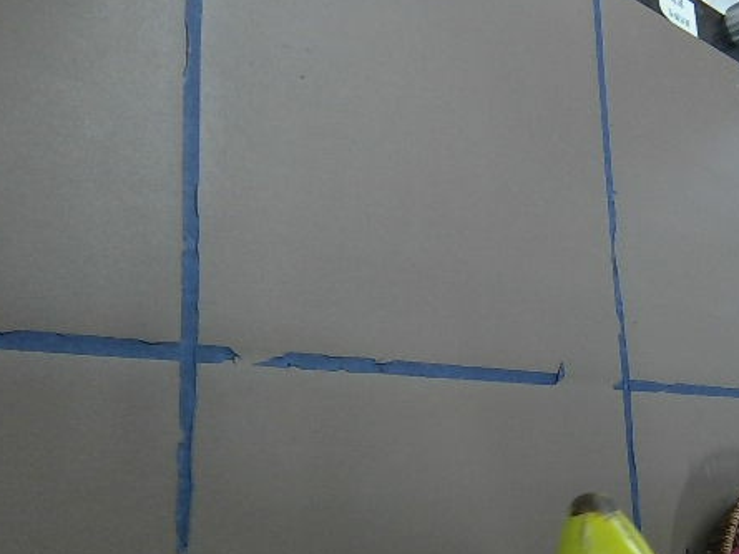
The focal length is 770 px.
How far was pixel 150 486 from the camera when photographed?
1.299 ft

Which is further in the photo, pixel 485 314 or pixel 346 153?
pixel 485 314

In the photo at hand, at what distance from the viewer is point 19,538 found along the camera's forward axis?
1.170 feet

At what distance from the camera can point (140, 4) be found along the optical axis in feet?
1.498

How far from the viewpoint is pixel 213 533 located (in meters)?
0.409

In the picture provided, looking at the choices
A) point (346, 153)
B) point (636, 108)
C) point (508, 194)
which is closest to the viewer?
point (346, 153)

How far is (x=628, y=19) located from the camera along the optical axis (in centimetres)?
77.9

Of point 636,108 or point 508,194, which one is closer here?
point 508,194

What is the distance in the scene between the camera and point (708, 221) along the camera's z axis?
31.29 inches

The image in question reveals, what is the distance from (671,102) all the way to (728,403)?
318 mm

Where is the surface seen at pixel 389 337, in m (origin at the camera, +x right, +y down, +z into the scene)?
(0.013, 0.040, 0.509)

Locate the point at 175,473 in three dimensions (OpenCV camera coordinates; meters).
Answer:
(-0.101, 0.103, 0.405)

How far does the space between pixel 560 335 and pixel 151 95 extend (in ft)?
1.154

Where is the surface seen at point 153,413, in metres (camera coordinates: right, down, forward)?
(-0.111, 0.071, 0.406)

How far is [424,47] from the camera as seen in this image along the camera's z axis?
589 mm

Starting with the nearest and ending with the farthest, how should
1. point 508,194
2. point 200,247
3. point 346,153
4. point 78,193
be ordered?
1. point 78,193
2. point 200,247
3. point 346,153
4. point 508,194

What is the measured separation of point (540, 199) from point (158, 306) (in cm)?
34.0

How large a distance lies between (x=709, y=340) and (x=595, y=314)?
0.183 m

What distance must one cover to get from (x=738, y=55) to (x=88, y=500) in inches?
38.57

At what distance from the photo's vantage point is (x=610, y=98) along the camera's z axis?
0.728 m

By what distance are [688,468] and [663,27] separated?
46.4cm

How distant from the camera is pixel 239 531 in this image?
0.418m

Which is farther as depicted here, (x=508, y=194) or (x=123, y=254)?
(x=508, y=194)
